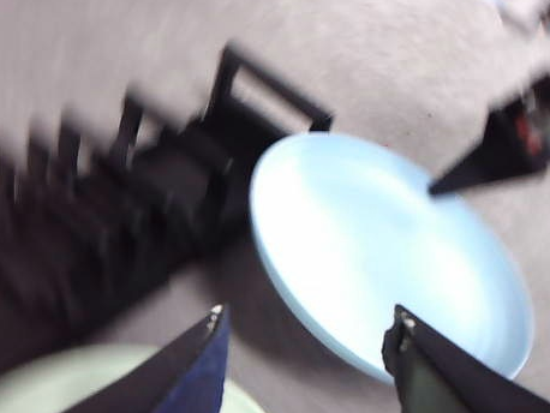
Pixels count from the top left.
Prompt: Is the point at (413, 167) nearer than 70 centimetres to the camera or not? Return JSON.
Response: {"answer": true}

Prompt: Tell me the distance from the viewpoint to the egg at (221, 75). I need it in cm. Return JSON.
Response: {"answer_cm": null}

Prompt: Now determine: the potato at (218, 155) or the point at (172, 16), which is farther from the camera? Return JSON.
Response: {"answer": null}

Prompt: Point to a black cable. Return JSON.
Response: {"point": null}

